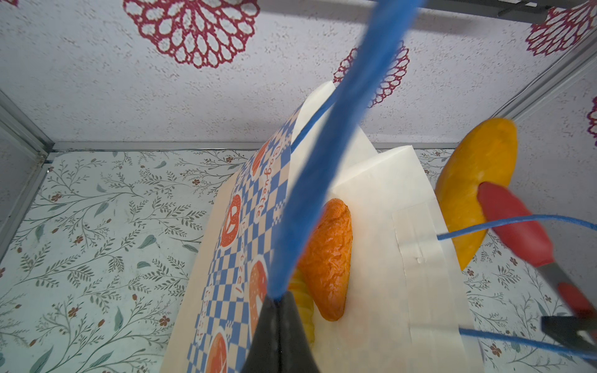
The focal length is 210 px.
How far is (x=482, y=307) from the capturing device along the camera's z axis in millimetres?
408

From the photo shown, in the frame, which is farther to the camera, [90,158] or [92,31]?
[90,158]

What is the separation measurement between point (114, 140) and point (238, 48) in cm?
37.0

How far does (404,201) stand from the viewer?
237 mm

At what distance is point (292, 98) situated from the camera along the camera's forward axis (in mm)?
485

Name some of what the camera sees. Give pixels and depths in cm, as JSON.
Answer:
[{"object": "orange-brown loaf", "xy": [330, 258], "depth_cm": 23.8}]

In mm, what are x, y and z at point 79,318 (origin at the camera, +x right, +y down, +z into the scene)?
(-311, 193, 321)

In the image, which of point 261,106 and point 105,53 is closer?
point 105,53

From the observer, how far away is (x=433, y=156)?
614mm

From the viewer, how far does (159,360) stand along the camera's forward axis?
1.012ft

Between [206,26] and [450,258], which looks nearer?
[450,258]

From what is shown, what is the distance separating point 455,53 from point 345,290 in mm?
535

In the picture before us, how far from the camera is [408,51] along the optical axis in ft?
1.43

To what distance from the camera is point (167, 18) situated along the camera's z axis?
0.33 meters

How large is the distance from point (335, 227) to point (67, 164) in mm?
569

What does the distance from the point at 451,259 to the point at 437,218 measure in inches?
1.51

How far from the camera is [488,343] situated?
37.9 centimetres

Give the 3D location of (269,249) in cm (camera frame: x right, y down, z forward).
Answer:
(-0.7, 3.3, 11.6)
